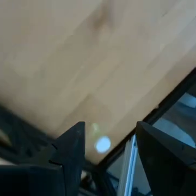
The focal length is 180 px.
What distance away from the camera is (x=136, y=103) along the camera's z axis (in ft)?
1.218

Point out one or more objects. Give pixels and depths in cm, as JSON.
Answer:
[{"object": "tiny bottle", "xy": [102, 143], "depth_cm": 38.4}]

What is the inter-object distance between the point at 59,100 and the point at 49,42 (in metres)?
0.098

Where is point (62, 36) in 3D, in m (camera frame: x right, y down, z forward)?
(-0.055, -0.094, 0.267)

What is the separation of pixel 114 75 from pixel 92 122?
101 millimetres

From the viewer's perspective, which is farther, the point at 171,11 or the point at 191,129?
the point at 191,129

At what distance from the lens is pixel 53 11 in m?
0.249

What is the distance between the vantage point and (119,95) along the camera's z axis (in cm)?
34.9

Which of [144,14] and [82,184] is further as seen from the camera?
[82,184]

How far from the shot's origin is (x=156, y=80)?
0.364m

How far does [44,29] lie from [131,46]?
0.150 metres

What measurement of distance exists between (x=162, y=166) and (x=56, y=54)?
244 millimetres

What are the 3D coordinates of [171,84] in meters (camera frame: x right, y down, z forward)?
(0.157, -0.029, 0.383)

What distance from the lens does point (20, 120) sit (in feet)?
0.951

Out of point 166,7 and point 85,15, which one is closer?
point 85,15

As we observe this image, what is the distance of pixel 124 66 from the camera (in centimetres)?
32.5

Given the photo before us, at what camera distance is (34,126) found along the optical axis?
0.309m

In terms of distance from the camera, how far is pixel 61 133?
0.337 m
